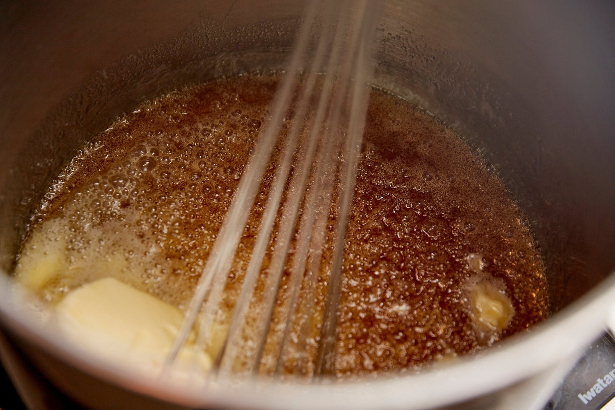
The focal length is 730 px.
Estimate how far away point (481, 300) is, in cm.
27.3
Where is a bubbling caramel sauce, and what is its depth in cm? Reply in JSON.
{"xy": [395, 234], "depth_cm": 28.4}
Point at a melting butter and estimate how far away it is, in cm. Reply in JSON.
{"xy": [125, 325], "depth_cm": 23.7}
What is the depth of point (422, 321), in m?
0.265
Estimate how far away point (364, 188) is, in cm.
29.5
